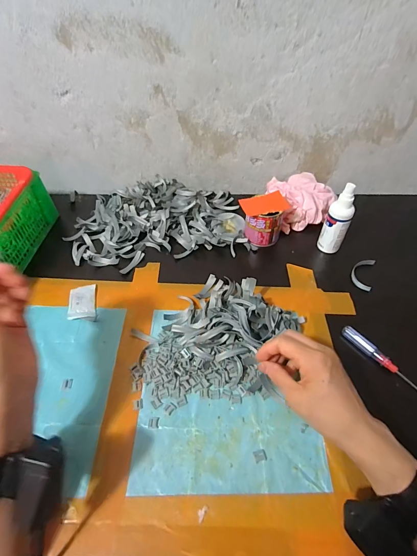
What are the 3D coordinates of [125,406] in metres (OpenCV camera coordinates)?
(-0.103, 0.159, 0.381)

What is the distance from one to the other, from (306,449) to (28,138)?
2.304 feet

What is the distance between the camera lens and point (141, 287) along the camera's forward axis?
0.507 m

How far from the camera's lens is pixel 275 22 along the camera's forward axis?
0.455 meters

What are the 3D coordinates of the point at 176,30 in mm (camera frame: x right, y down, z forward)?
(-49, -376, 466)

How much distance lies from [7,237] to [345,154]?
638mm

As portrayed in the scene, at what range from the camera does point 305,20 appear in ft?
1.488

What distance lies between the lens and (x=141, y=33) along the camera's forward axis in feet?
1.541

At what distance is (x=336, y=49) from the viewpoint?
47.9 cm

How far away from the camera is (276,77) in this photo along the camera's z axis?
51.0cm

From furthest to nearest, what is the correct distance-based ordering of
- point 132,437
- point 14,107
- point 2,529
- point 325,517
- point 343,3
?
point 14,107
point 343,3
point 132,437
point 325,517
point 2,529

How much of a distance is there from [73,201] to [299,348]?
1.877 ft

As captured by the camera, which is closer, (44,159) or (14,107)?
(14,107)

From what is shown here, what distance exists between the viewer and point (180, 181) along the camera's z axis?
25.99 inches

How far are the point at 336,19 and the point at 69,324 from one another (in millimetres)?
600

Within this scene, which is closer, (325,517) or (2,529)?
(2,529)

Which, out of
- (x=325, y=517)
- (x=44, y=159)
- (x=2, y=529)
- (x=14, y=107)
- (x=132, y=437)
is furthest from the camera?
(x=44, y=159)

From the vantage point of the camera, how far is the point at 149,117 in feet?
1.849

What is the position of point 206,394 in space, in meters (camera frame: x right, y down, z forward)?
(-0.003, 0.149, 0.391)

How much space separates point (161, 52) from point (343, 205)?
379 millimetres

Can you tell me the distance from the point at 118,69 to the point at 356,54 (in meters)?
0.384

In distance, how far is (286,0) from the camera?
43.8 centimetres

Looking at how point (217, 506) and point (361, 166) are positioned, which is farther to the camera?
point (361, 166)
